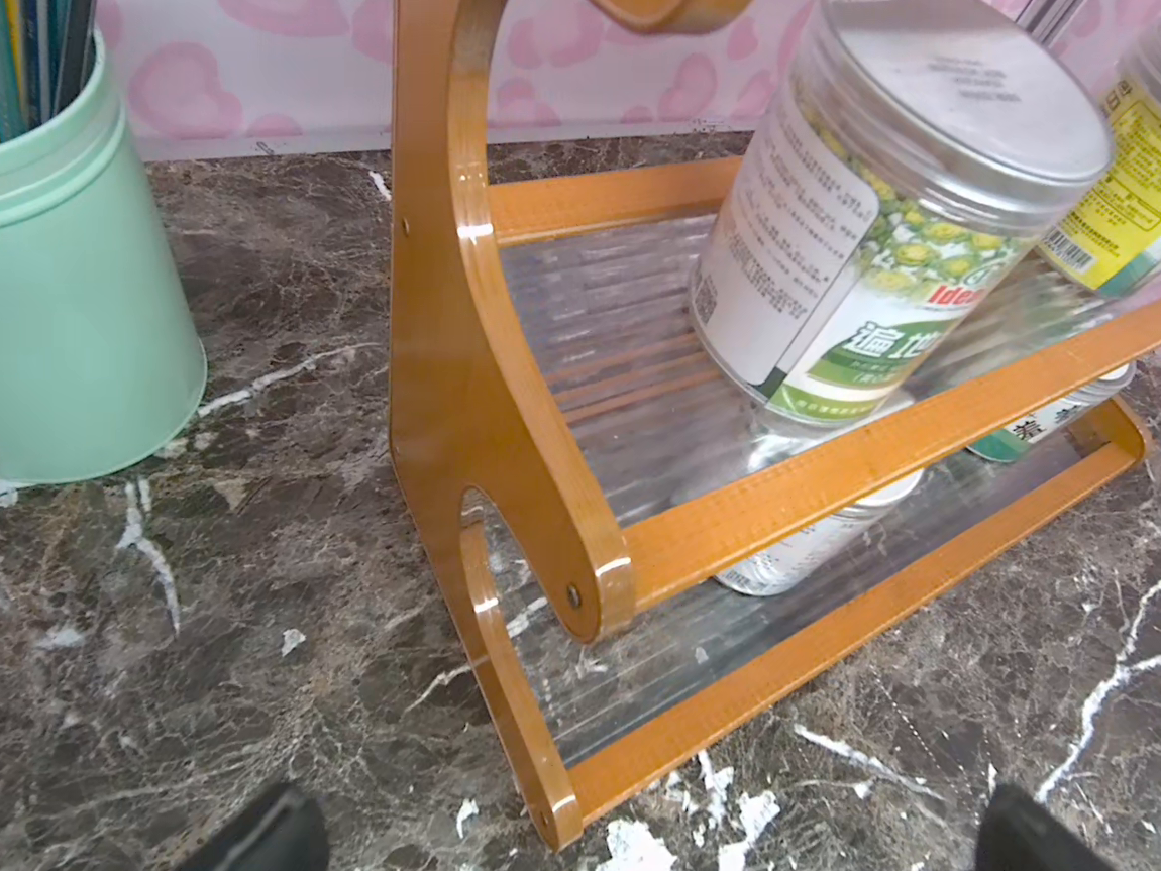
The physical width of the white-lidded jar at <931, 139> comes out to 0.075 m.
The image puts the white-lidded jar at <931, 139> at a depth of 0.154 m.
